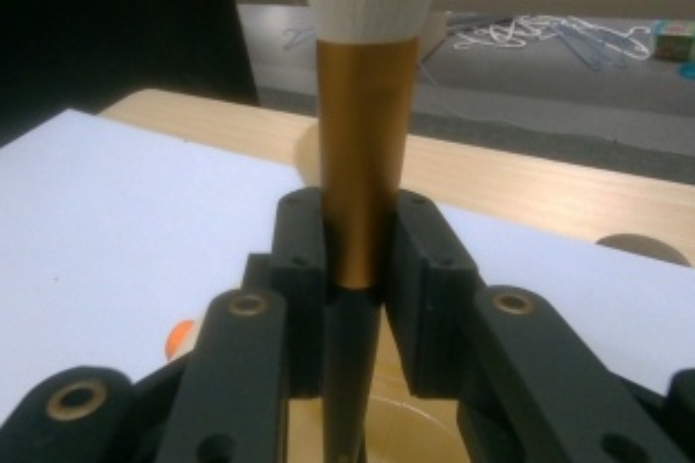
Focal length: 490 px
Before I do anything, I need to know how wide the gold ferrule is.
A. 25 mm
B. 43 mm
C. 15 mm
C
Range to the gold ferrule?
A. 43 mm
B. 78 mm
B
